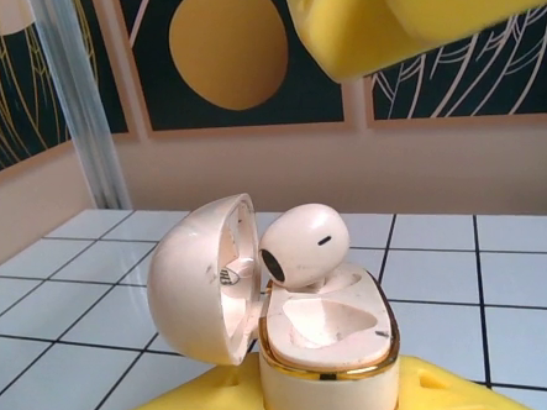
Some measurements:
Question: With fingers that open to 4.6 centimeters, is the earbud located at 305,243 too wide for the gripper to close around it?
Answer: No.

Question: Moving the earbud located at 305,243 toward the lid located at 203,280: is that a move to the left or to the right in this view?
Answer: left

